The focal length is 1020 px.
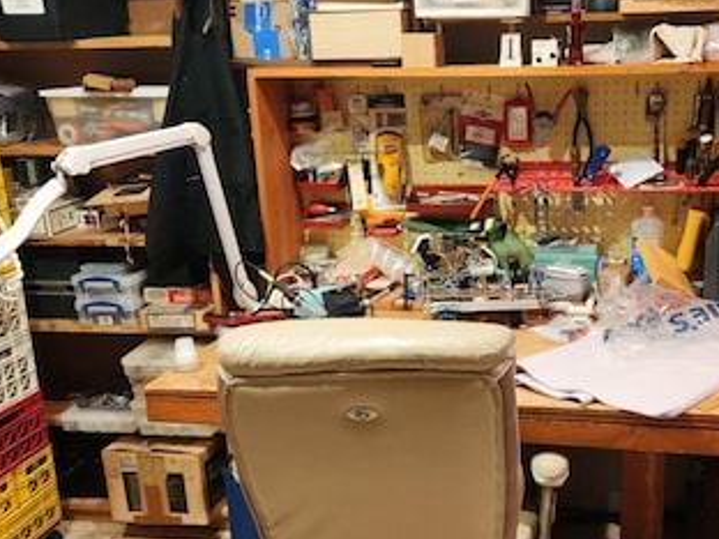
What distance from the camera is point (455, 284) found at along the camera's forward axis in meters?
2.72

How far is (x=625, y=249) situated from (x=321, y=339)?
148 cm

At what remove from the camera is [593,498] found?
10.4 ft

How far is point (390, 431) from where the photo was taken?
1.71m

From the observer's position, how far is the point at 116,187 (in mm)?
3341

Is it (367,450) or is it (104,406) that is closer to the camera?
(367,450)

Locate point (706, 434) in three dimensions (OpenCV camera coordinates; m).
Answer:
(0.71, 0.33, 2.01)

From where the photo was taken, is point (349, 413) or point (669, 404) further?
point (669, 404)

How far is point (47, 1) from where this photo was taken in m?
3.08

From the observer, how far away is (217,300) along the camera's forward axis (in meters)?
3.19

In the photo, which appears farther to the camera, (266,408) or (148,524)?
(148,524)

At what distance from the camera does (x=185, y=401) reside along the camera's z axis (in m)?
2.36

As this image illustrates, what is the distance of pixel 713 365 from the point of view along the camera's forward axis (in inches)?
86.9

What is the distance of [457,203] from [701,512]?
1.18 metres

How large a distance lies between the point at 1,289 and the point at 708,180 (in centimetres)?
197

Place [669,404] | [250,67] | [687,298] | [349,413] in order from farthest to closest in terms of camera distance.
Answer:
[250,67], [687,298], [669,404], [349,413]

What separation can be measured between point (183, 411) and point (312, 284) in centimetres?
63

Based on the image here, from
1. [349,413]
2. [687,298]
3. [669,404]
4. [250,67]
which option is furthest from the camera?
[250,67]

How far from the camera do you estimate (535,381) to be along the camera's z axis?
221 centimetres

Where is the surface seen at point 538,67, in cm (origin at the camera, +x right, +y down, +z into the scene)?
(47, -52, 268)

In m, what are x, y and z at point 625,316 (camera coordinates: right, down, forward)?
(0.66, 0.12, 2.49)

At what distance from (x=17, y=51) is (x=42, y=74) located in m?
0.10

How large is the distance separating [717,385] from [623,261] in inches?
30.0
